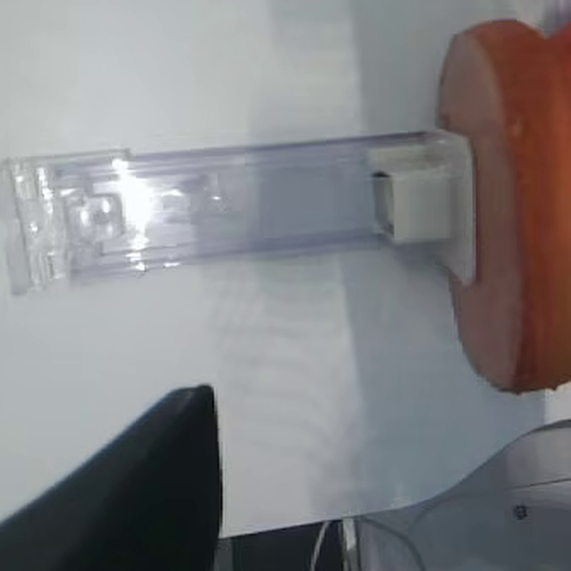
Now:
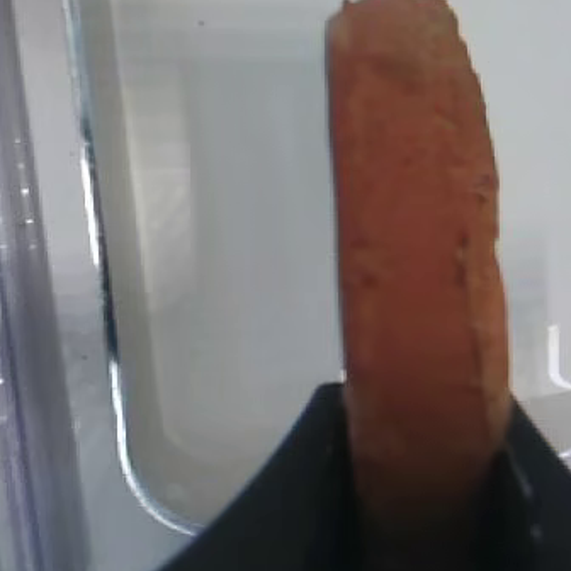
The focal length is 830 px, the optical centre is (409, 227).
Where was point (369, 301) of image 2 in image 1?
moved
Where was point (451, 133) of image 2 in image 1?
moved
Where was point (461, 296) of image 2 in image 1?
moved
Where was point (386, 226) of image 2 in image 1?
moved
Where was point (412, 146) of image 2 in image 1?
moved
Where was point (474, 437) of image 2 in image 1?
on the gripper
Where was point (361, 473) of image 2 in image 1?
on the gripper
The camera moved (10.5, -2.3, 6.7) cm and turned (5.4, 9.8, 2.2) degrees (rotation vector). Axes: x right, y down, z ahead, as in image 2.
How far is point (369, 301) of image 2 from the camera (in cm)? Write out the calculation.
In image 1: it moved, so can't triangulate
Depth by eye ~ 8.6 cm
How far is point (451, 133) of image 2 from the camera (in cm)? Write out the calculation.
In image 1: it moved, so can't triangulate
Depth by eye ~ 8.9 cm
